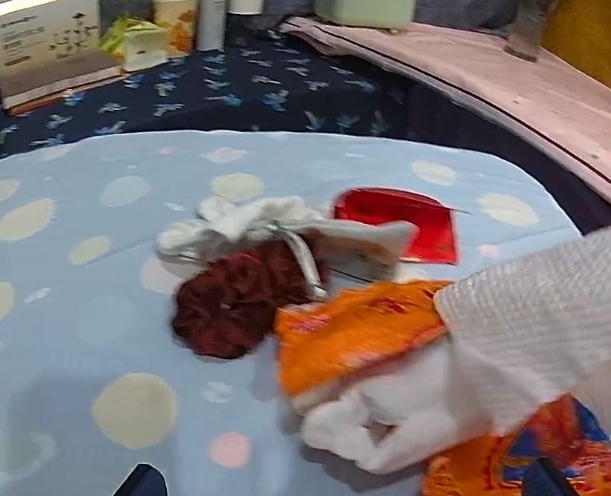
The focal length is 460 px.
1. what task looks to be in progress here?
Someone or something in a white sleeve and glove seems to be handling an orange packet or cloth among small items on a table.
2. how far apart the table at (5, 386) and point (494, 53)
(Unit: millimetres)
1137 millimeters.
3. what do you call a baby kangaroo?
A baby kangaroo is called a joey.
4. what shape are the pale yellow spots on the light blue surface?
They are roughly round or oval.
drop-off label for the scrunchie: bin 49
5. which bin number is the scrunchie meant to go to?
Bin 49.
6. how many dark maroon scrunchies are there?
Just one.
